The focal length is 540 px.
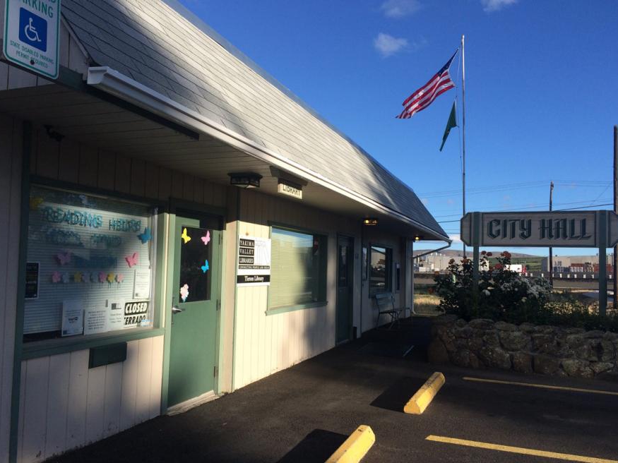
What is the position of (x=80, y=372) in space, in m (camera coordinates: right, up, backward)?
(-2.02, -1.24, -4.75)

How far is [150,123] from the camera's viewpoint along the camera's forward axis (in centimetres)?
414

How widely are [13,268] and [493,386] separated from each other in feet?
20.8

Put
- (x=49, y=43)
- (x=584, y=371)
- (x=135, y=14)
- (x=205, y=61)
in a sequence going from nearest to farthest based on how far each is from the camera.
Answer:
1. (x=49, y=43)
2. (x=135, y=14)
3. (x=205, y=61)
4. (x=584, y=371)

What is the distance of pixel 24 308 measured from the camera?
4233 mm

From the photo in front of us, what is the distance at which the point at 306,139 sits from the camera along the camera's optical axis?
7676 millimetres

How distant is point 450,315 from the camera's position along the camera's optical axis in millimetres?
9807

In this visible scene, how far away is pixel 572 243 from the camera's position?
9972 millimetres

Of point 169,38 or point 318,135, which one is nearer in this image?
point 169,38

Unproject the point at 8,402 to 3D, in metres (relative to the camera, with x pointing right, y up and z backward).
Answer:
(-2.28, -1.30, -4.08)

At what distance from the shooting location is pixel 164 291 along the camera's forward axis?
5808 millimetres

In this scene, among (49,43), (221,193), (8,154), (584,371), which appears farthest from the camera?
(584,371)

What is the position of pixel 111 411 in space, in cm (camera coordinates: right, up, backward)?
(-188, -172, -512)

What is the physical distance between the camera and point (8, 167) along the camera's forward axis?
4.12 meters

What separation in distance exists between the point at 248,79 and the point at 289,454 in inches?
181

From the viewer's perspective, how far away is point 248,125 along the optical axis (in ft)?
17.5

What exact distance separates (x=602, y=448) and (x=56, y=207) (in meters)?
5.53

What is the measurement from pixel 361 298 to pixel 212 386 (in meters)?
6.25

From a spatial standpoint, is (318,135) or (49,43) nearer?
(49,43)

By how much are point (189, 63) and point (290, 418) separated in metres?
3.90

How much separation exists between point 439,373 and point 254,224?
11.3 feet

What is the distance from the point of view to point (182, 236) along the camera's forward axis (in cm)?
623
